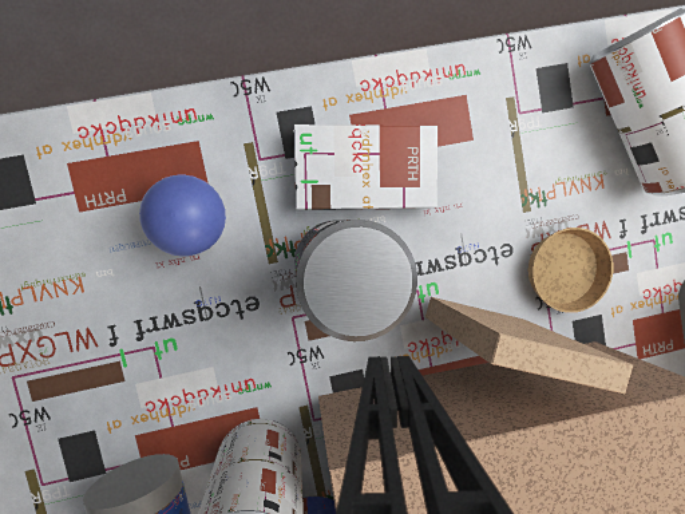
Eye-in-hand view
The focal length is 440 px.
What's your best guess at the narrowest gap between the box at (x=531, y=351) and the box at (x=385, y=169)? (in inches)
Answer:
3
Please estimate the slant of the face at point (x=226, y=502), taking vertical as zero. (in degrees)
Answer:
0
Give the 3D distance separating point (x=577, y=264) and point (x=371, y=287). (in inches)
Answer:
9
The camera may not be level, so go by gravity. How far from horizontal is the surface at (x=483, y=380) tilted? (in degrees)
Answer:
90
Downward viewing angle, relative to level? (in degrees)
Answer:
82
